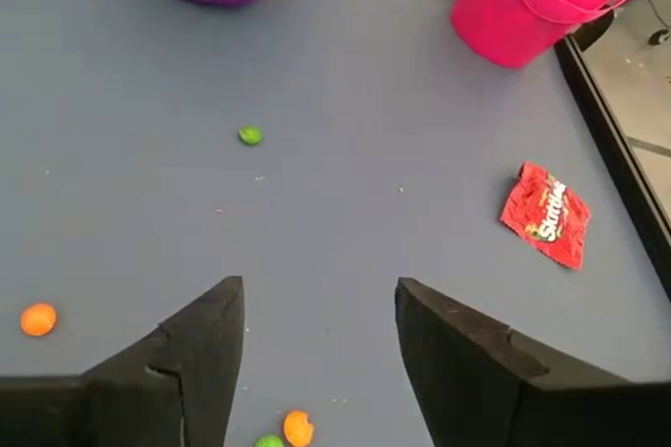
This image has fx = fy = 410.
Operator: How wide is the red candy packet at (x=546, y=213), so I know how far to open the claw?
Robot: 7.3 cm
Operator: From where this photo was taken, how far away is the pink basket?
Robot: 40.8 cm
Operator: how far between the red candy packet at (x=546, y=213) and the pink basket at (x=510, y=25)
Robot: 20.6 cm
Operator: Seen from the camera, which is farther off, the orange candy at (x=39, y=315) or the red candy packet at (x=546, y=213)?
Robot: the red candy packet
